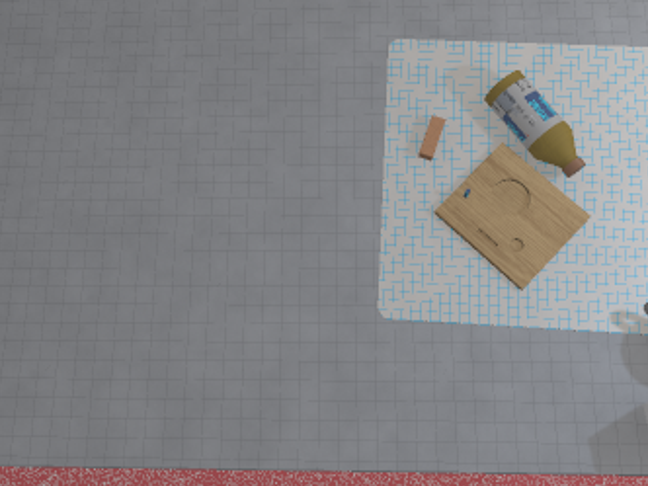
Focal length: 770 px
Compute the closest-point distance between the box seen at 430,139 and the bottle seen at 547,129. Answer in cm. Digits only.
6.1
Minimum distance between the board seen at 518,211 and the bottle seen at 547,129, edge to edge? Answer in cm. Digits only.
1.1
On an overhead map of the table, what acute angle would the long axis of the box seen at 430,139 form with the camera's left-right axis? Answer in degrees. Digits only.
70
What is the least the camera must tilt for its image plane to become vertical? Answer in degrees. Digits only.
75
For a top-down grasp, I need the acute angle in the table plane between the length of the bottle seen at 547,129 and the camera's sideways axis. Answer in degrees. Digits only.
54
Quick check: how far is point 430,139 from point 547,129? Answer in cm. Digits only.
15.9
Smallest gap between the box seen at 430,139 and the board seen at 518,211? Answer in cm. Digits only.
5.4
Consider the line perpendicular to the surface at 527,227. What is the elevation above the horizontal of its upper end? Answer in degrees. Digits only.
90
